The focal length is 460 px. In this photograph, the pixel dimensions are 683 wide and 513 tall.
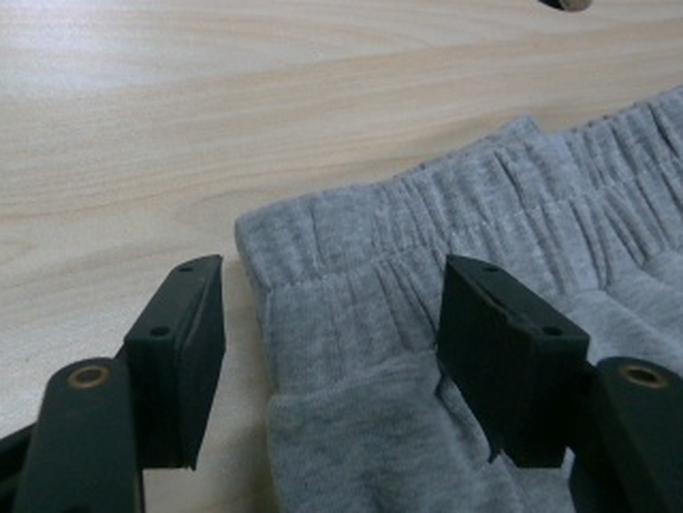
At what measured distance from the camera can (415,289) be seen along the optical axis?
0.115 m

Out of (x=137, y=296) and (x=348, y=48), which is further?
(x=348, y=48)

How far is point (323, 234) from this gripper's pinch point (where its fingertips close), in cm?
1.3

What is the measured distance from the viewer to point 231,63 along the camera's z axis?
0.525 ft

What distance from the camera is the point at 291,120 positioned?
15.9 centimetres

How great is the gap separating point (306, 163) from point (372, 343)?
2.83 inches

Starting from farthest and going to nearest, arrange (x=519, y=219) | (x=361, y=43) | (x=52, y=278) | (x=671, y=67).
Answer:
(x=671, y=67), (x=361, y=43), (x=519, y=219), (x=52, y=278)

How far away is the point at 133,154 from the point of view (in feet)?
0.444

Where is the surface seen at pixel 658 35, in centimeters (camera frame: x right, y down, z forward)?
(16.0, -11.3, 25.1)

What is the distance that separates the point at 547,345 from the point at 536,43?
0.636ft

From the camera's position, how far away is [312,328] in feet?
0.339

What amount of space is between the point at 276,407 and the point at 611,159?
13.9 cm

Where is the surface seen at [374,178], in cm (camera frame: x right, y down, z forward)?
(1.1, -2.7, 16.1)

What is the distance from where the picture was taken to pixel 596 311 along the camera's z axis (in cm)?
13.1

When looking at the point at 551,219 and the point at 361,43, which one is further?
the point at 361,43

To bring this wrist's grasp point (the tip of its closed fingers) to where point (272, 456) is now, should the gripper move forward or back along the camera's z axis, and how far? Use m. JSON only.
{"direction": "back", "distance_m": 0.021}

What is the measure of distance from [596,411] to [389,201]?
74 millimetres

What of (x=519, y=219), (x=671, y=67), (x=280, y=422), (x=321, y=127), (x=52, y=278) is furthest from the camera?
(x=671, y=67)

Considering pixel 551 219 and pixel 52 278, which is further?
pixel 551 219

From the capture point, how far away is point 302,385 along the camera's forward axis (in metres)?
0.098

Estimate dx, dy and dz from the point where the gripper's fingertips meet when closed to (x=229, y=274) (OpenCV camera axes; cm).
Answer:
(-3.1, -0.2, 1.7)

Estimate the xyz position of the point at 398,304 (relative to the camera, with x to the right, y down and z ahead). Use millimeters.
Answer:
(13, 11, 113)

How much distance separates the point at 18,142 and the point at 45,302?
0.050m

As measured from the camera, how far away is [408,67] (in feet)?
0.614

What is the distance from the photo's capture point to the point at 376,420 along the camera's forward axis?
0.316 feet

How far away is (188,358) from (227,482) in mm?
55

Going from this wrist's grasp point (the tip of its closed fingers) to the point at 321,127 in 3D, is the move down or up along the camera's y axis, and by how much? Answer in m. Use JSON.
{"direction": "up", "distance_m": 0.053}
